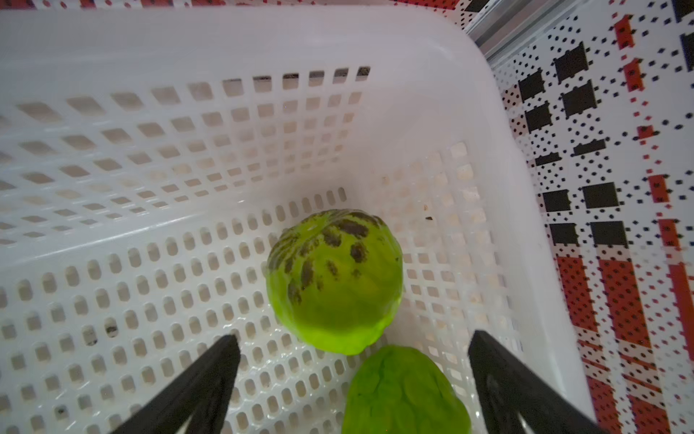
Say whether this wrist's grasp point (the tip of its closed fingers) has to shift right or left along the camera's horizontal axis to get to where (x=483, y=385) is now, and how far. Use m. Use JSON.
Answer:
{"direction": "right", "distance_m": 0.050}

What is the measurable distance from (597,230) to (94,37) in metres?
0.331

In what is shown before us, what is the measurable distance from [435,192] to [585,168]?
18.3cm

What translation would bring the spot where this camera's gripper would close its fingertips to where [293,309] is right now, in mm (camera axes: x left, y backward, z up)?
(25, -13, 11)

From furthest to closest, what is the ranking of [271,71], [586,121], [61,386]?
[586,121] → [61,386] → [271,71]

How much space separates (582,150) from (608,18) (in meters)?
0.092

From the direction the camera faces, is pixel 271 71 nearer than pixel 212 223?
Yes

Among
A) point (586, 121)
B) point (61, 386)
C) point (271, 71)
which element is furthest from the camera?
point (586, 121)

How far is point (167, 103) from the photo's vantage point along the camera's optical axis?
90 mm

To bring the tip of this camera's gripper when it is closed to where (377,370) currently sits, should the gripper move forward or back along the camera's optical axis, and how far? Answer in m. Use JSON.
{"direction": "forward", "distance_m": 0.050}

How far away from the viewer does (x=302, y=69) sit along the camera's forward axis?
0.326ft

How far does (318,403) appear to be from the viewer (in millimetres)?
170

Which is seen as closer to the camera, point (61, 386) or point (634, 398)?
point (61, 386)

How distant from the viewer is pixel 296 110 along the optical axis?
0.384 feet

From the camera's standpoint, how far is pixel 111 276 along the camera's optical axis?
14.0cm

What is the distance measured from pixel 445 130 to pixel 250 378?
0.182 m

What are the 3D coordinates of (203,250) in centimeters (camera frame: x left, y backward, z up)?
(9.4, -15.6, -2.2)

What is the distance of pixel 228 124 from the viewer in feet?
0.359

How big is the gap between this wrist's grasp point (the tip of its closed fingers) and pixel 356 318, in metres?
0.015

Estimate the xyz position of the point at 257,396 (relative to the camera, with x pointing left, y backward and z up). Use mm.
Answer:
(60, -159, -112)

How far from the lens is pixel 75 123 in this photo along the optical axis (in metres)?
0.083

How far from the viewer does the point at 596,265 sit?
21.9 centimetres

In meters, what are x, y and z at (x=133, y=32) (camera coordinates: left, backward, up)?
(0.062, -0.070, 0.049)

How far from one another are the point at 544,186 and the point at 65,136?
0.341 m

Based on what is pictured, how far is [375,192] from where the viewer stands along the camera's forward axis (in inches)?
6.96

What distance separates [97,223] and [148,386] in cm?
9.2

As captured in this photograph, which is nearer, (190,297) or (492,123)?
(492,123)
